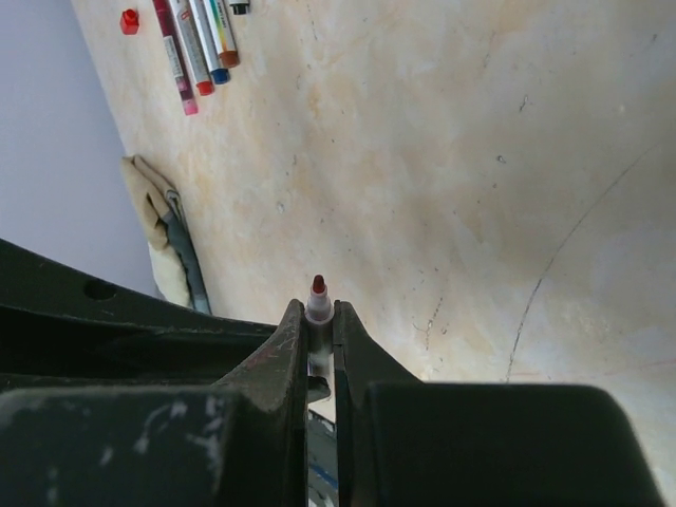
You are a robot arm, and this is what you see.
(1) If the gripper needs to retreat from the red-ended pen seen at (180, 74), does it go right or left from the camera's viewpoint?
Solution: right
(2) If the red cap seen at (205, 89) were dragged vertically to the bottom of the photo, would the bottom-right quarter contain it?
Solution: no
